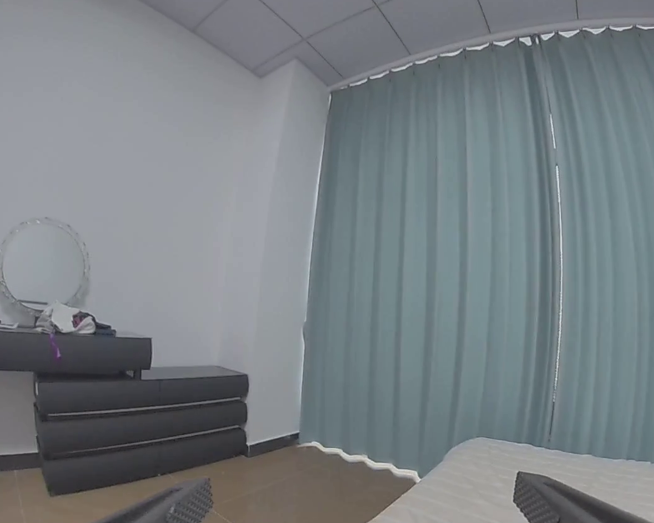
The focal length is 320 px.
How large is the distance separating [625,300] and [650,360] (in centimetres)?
32.1

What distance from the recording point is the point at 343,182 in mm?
2413

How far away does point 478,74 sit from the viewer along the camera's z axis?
195.4cm

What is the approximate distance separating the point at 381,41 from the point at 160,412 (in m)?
2.80

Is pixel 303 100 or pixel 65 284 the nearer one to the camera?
pixel 65 284

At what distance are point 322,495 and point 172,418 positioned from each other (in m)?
0.91

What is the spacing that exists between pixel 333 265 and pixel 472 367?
3.793 ft

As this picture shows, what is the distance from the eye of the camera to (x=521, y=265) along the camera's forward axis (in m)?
1.54

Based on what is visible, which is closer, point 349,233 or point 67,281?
point 67,281

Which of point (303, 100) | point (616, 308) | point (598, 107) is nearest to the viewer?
point (616, 308)

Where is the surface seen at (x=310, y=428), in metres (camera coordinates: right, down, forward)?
(-0.135, 1.181, 2.111)

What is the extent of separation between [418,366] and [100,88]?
99.45 inches

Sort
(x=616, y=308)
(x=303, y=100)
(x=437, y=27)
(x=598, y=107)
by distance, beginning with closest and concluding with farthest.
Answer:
1. (x=616, y=308)
2. (x=598, y=107)
3. (x=437, y=27)
4. (x=303, y=100)

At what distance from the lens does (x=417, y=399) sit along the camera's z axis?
1.73 metres

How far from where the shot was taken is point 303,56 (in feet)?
7.95

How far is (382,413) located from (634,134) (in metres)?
2.22

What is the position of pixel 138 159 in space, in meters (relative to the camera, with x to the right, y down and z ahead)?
(-1.142, -0.646, 1.843)

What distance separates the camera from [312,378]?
7.201 feet

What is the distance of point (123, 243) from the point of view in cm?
174.2

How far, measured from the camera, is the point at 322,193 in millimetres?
2509

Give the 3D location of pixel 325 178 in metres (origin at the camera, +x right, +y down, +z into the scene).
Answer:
(-0.020, -0.647, 2.536)

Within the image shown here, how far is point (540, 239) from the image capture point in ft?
4.92

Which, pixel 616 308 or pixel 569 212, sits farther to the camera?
pixel 569 212
